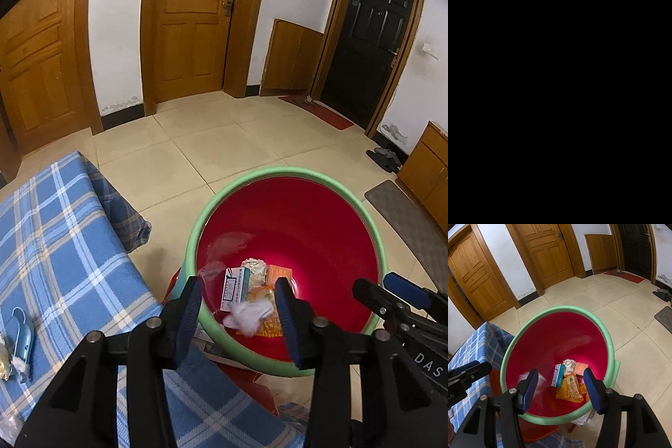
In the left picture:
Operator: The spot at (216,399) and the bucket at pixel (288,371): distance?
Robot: around 7.0 centimetres
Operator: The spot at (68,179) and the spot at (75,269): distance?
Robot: around 15.0 centimetres
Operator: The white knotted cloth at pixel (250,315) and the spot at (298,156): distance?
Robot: around 117.9 centimetres
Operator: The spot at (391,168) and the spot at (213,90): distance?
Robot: around 185.1 centimetres
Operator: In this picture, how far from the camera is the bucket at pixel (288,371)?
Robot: around 14.5 centimetres
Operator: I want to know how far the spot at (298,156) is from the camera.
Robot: around 126.1 centimetres
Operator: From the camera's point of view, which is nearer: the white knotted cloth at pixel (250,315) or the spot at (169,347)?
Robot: the spot at (169,347)
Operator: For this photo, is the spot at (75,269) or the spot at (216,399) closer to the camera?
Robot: the spot at (216,399)
